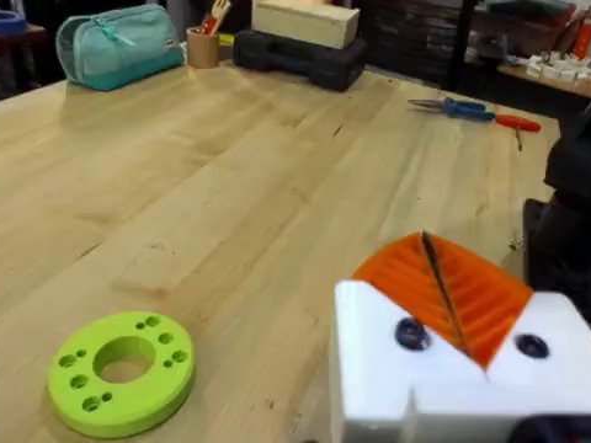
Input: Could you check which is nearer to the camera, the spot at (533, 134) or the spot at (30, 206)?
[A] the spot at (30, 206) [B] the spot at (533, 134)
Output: [A]
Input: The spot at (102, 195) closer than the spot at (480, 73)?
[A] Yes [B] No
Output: [A]
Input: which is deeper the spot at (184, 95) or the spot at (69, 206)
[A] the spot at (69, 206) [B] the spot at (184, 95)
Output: [B]
